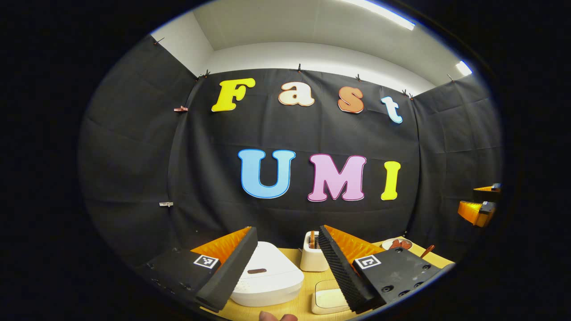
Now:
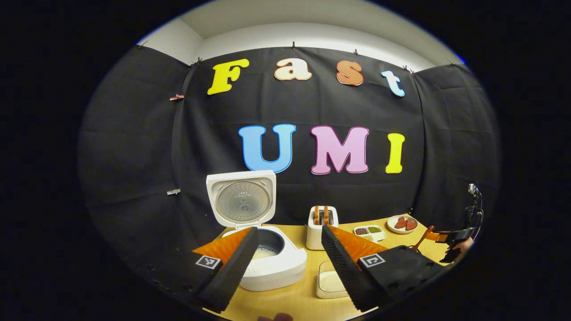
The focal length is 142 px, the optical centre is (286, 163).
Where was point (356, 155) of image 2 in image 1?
[352, 184]
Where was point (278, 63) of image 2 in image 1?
[283, 86]
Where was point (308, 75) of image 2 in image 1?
[311, 101]
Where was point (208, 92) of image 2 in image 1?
[213, 108]
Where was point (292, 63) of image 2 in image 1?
[296, 87]
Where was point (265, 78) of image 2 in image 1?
[269, 101]
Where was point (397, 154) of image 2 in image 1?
[393, 182]
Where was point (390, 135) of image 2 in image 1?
[386, 163]
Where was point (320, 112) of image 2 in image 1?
[320, 140]
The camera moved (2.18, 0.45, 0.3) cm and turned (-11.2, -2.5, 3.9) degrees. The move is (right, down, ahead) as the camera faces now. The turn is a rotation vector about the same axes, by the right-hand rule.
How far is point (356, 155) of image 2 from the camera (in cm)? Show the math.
Match in image 1: (352, 184)
Lens distortion: too large to triangulate
Estimated depth ≈ 73.8 cm
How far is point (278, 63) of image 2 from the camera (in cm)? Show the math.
Match in image 1: (283, 86)
Lens distortion: too large to triangulate
Estimated depth ≈ 71.6 cm
